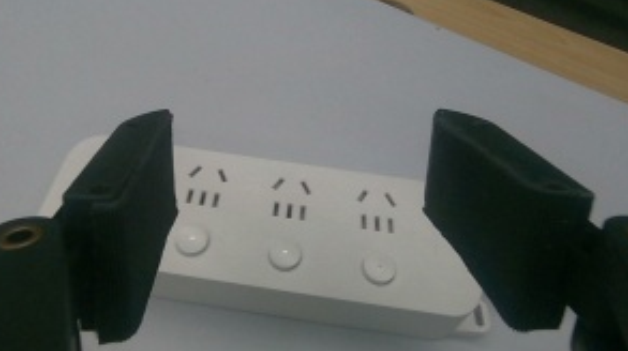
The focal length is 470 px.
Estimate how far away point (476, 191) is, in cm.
8.5
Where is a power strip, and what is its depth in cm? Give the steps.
Position in the image: (305, 242)
Opposite edges: (319, 322), (340, 172)
Span in the image = √((340 − 319)² + (322 − 172)²) = 151 px
Physical span ≈ 7.1 cm
Distance = focal length × physical span ÷ span in the image = 470 × 7.1 ÷ 151 = 22.1 cm
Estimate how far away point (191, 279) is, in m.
0.20
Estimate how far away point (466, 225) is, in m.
0.09
